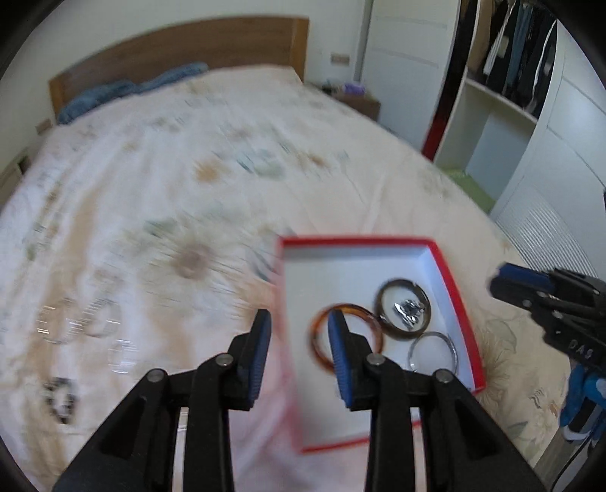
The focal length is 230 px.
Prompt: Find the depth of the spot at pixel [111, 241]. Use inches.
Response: 10.5 inches

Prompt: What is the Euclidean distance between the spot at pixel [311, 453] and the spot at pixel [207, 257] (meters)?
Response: 0.233 meters

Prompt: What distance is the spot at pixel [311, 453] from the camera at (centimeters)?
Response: 12.9 centimeters

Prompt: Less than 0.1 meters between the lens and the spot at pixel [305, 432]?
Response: no

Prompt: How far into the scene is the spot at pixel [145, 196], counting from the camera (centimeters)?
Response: 33.4 centimeters

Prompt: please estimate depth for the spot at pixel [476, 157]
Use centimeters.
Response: 126.8 centimeters

